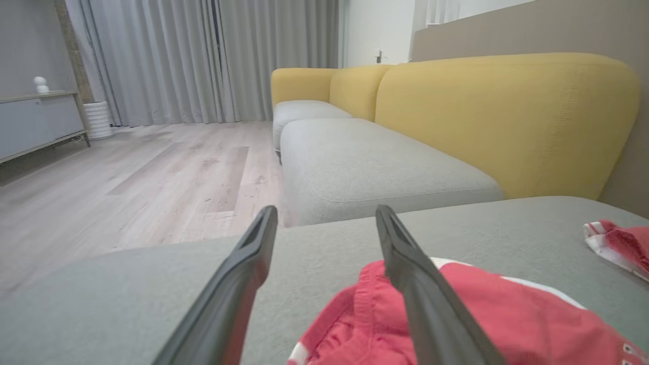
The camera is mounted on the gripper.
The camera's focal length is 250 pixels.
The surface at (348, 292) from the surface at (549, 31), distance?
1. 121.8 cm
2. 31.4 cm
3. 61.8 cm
1
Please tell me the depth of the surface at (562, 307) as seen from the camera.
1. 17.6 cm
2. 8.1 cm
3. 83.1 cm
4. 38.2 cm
1
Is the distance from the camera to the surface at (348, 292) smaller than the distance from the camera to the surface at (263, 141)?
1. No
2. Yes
2
